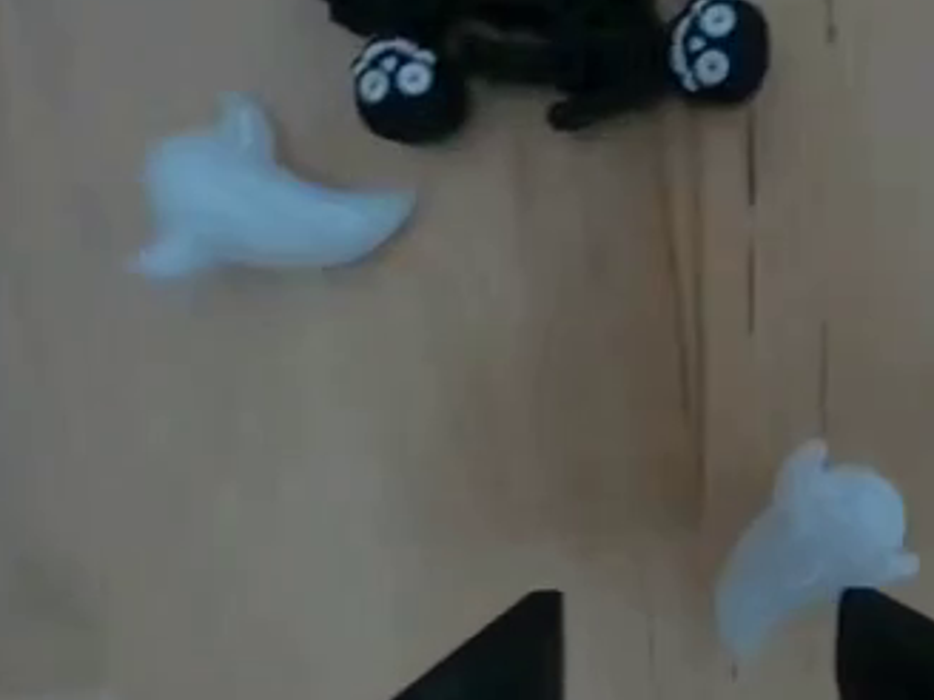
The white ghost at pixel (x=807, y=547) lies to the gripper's right.
